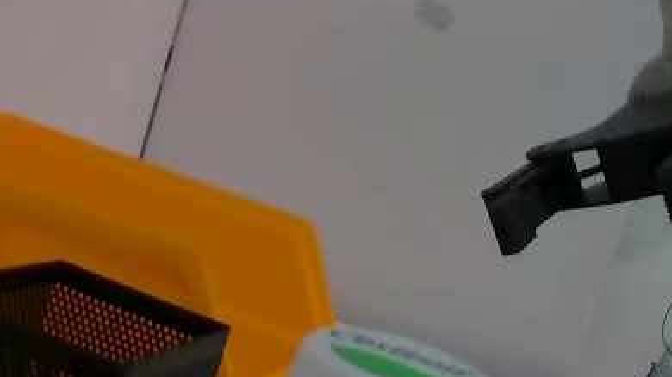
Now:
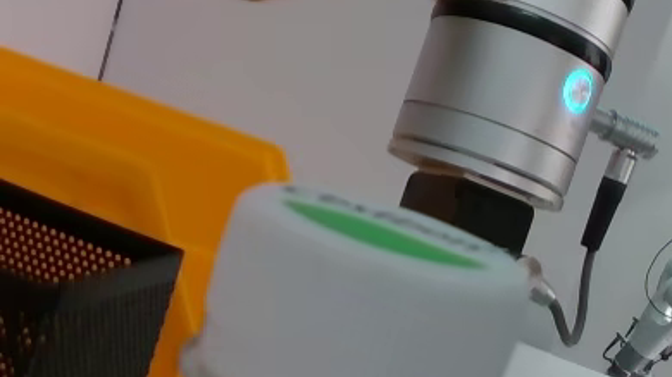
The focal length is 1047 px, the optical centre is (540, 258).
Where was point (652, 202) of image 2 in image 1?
[669, 248]
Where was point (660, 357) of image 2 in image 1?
out of view
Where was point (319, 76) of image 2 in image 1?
[346, 145]
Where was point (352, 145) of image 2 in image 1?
[376, 208]
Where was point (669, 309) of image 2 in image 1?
out of view
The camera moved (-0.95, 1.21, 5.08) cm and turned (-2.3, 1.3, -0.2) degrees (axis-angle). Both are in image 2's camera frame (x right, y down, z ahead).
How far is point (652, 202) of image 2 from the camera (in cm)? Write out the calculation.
Same point in image 1: (669, 248)
Lens distortion: small
With the camera's turn undone = (669, 248) rotated by (2.3, -1.3, 0.2) degrees = (645, 206)
Shift in x = 645 - 652 = -7 px, too small to triangulate
Estimated depth ≈ 273.7 cm
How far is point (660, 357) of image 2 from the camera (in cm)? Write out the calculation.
Same point in image 1: out of view, so can't triangulate
Estimated depth ≈ 202.6 cm
